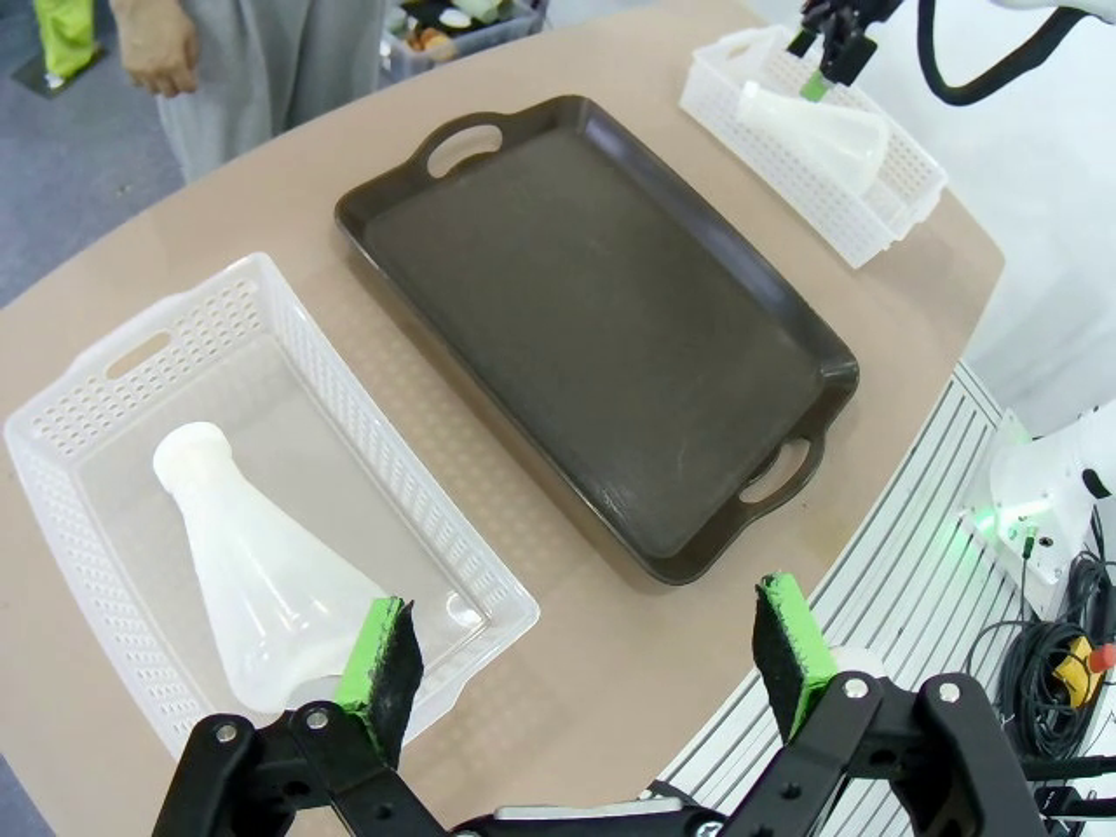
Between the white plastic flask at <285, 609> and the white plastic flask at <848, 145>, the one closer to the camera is the white plastic flask at <285, 609>.
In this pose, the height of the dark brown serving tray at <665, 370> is 2.2cm.
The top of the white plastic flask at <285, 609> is 9.2cm above the tabletop.
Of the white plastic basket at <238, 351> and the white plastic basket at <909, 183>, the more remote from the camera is the white plastic basket at <909, 183>.
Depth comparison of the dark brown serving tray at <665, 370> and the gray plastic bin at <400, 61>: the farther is the gray plastic bin.
